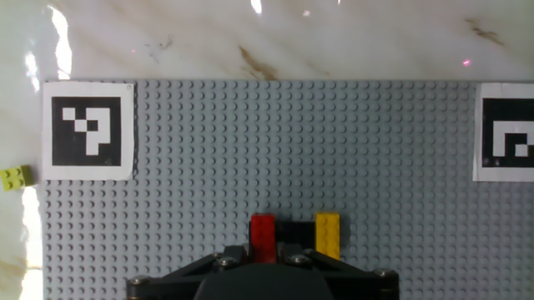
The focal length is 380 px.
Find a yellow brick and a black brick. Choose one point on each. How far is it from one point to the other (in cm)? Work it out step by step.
Yellow brick: pixel (328, 235), depth: about 26.3 cm
Black brick: pixel (293, 229), depth: about 27.1 cm
Gap in the image plane: about 2.4 cm
Depth gap = 27.1 - 26.3 = 0.8 cm
Total distance = sqrt(gap in the image plane^2 + depth gap^2) = sqrt(2.4^2 + 0.8^2) = 2.5 cm
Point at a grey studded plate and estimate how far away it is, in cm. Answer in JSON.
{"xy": [249, 142], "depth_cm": 27.6}
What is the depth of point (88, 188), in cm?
27.7
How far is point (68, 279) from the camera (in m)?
0.277
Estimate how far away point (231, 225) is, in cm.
27.5
